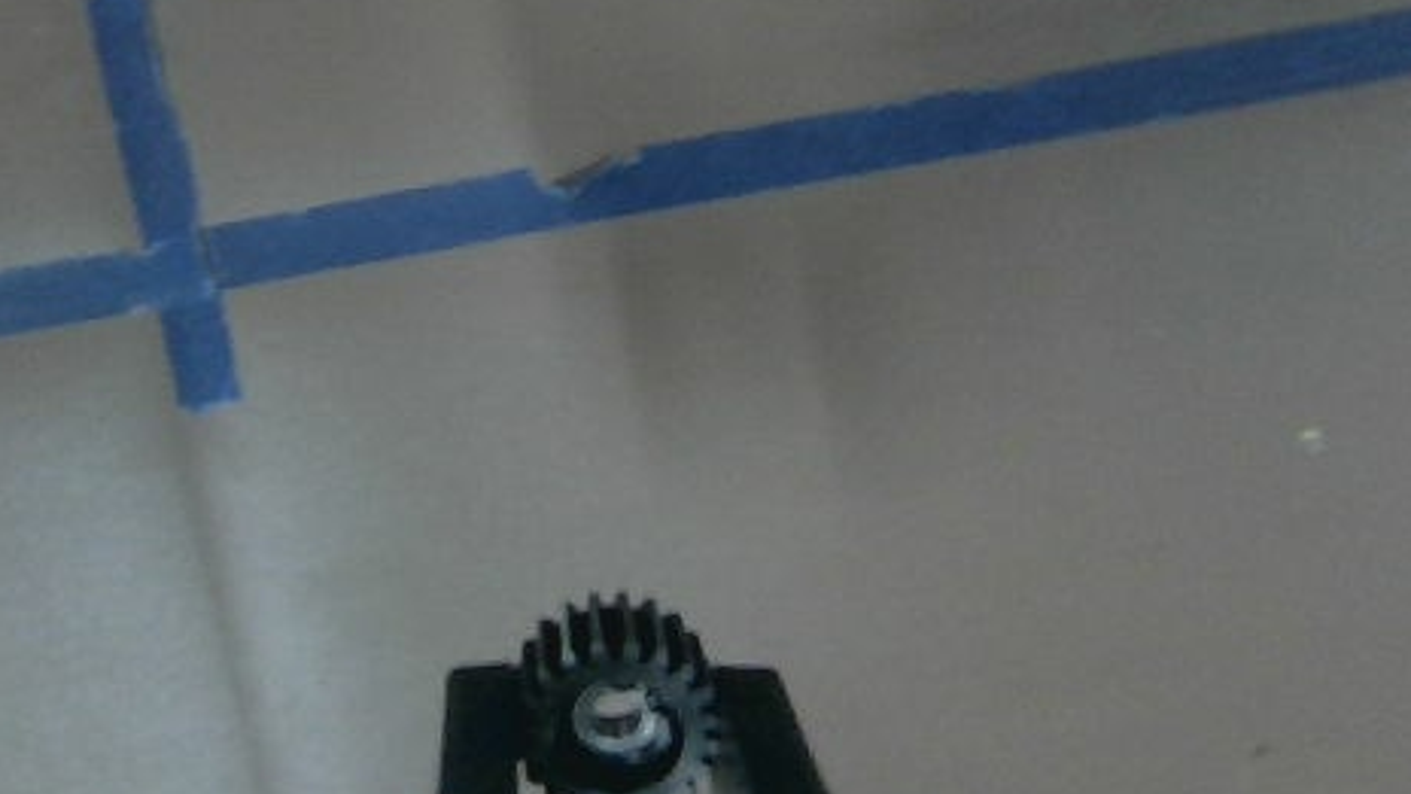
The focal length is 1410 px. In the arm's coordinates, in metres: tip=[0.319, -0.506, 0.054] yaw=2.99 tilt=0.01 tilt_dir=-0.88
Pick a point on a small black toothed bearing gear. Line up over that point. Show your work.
Small black toothed bearing gear: pixel (615, 713)
Spot straight below the gripper: (612, 755)
Error right in the picture ≈ 0.000 m
Error up in the picture ≈ 0.010 m
Picture right, in the arm's axes = (cos(yaw), sin(yaw)) = (cos(2.99), sin(2.99)) = (-0.989, 0.151)
Picture up, in the arm's axes = (-sin(yaw), cos(yaw)) = (-0.151, -0.989)
Move = error right × picture right + error up × picture up = 0.000 × (-0.989, 0.151) + 0.010 × (-0.151, -0.989) = (-0.002, -0.010) m
Goal = tip + move = (0.319, -0.506) + (-0.002, -0.010) = (0.317, -0.516) m
Distance to move = √((-0.002)² + (-0.010)²) = 0.010 m
Lined up before moving (within 0.02 m)? 0.010 < 0.02, so yes
